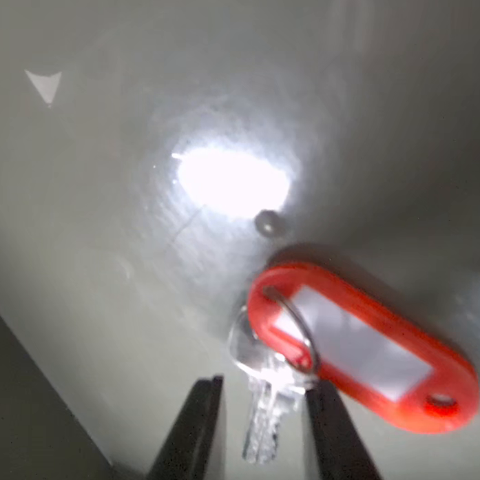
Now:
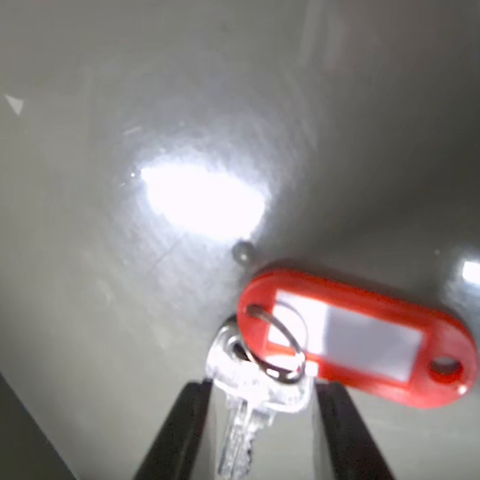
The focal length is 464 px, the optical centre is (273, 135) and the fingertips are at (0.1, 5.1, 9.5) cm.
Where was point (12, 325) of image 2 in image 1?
[35, 301]
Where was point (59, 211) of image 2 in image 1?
[75, 183]
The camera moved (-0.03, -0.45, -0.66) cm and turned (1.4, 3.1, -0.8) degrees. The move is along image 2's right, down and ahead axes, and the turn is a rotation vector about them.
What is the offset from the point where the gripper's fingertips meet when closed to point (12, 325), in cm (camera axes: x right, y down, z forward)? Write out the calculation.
In image 1: (35, 301)
Lens distortion: small
Without the rotation = (35, 301) rotated by (-1.4, -3.1, 0.8) degrees = (-3, 316)
Disparity in x = -3 - 12 = -15 px
Pixels from centre = -3 - 273 = -276 px
Depth = (focal length * move right - pixels from centre * move ahead) / disparity = (464 * (-0.03) - (-276) * (-0.66)) / (-15) = (-13.92 - 182.16) / (-15) = -196.08 / (-15) = 13.1 cm
Right of the camera ~ -7.4 cm
Down from the camera ~ 5.0 cm
From the fingertips = (right, down, depth) - fingertips = (-7.4, 5.0, 13.1) - (0.1, 5.1, 9.5) = (-7.5, -0.1, 3.6) cm
Between the fingers? no
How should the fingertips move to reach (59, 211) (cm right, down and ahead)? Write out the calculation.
In image 1: (75, 183)
Lens distortion: small, but non-square pixels can throw off triangulation
Estimated depth ~ 10.4 cm
Right of the camera = (x - centre x) * depth / focal length = (59 - 273) * 10.4 / 464 = -4.8 cm
Down from the camera = (y - centre y) * depth / focal length = (211 - 135) * 10.4 / 464 = 1.7 cm
From the fingertips = (right, down, depth) - fingertips = (-4.8, 1.7, 10.4) - (0.1, 5.1, 9.5) = (-4.9, -3.4, 0.9) cm
Between the fingers? no
